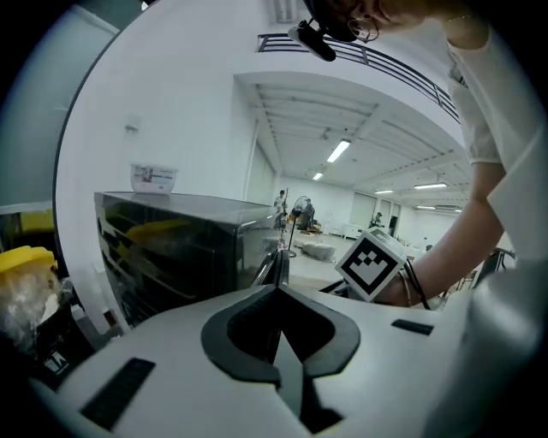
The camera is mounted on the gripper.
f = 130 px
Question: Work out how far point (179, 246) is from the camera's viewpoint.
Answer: About 12.5 cm

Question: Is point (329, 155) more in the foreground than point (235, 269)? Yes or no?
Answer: No

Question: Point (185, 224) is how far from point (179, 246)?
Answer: About 2.8 cm

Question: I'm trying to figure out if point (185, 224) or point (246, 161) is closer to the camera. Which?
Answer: Point (185, 224)

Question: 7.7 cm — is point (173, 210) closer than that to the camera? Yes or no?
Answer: No

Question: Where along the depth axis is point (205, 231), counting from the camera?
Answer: About 12.1 cm

